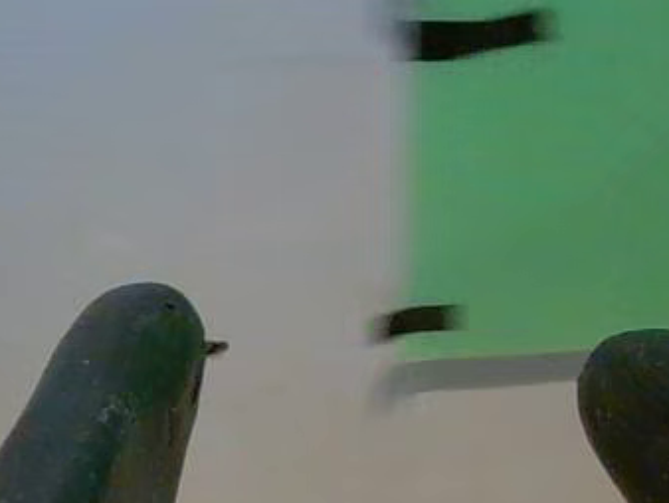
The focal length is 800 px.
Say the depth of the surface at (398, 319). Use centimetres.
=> ~43.9 cm
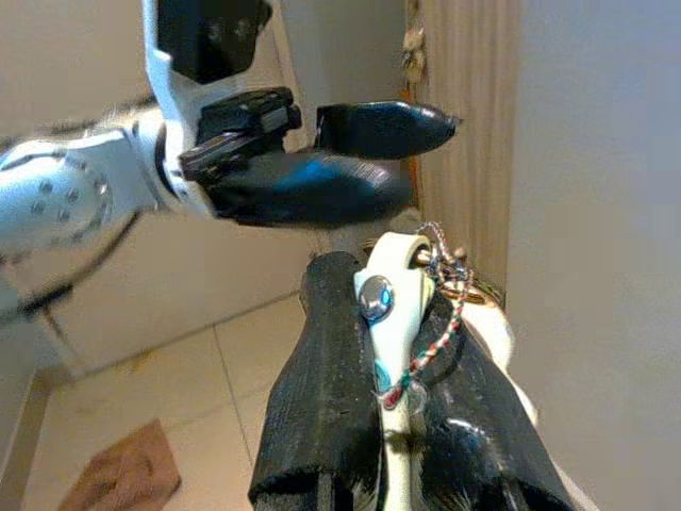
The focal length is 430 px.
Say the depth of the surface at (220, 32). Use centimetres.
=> ~17.4 cm
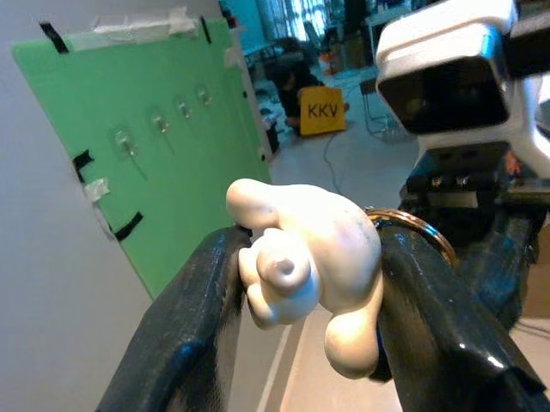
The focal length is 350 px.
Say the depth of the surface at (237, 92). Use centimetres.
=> ~93.2 cm
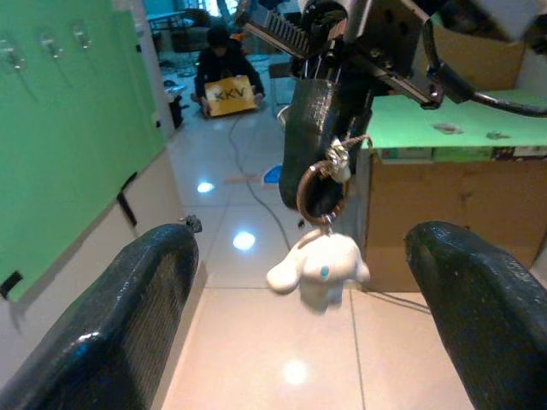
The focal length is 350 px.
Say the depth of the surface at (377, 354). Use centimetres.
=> ~96.0 cm
